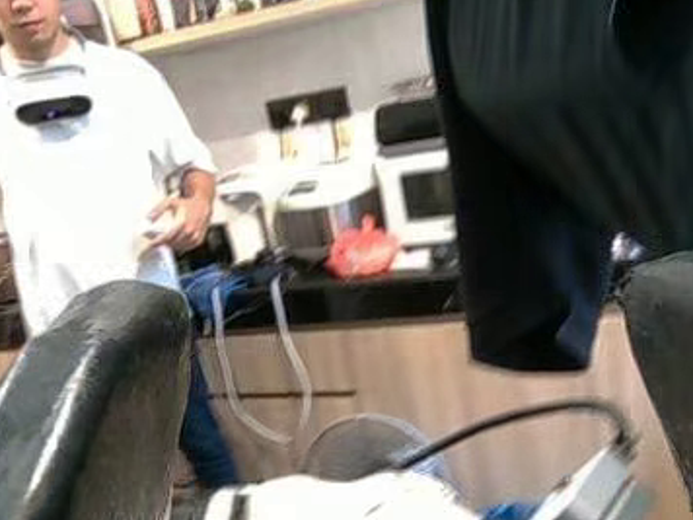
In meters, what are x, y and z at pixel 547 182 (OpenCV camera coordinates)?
(0.137, -0.053, 0.533)

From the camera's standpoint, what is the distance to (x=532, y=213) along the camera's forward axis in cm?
56.9

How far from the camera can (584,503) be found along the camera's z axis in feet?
0.985

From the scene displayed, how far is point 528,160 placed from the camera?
0.531 meters

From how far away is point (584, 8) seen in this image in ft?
1.267

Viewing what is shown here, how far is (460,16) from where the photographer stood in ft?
1.725

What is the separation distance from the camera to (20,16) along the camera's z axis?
1.345 m

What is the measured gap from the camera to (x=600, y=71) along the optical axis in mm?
380

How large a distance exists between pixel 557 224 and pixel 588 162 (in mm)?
124

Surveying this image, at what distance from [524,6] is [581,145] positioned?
83 mm

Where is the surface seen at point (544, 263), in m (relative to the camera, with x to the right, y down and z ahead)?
(0.145, 0.003, 0.572)

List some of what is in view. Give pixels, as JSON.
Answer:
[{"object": "person", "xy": [72, 150]}]

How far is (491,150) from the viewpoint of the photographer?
55.8cm

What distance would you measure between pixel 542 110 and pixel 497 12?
6.7cm
